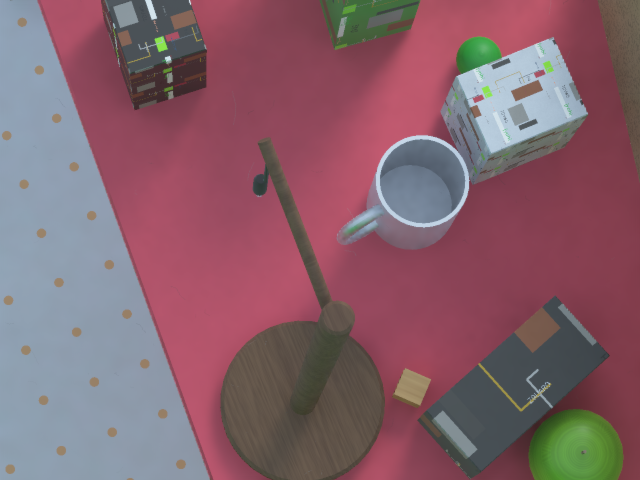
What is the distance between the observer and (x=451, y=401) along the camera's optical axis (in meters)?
1.785

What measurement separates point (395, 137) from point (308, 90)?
79 millimetres

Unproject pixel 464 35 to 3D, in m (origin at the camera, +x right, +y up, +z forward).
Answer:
(0.116, 0.164, 1.912)

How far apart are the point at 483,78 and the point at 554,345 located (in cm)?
20.8

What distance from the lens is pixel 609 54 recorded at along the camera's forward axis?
6.284ft

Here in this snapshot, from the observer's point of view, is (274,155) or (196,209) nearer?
(274,155)

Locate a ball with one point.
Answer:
(476, 53)

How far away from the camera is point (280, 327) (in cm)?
185.0

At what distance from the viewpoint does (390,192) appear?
1883 mm

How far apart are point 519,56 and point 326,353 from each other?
0.415 metres

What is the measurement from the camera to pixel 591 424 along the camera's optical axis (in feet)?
5.916

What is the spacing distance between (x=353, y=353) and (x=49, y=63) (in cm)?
84.3

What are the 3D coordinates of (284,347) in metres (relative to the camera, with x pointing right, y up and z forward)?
(-0.028, -0.083, 1.848)

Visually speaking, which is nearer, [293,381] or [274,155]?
[274,155]

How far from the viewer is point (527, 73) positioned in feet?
5.858

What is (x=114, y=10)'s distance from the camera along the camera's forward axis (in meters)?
1.775

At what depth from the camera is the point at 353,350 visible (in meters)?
1.850

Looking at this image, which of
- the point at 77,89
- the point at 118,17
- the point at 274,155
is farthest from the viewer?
the point at 77,89
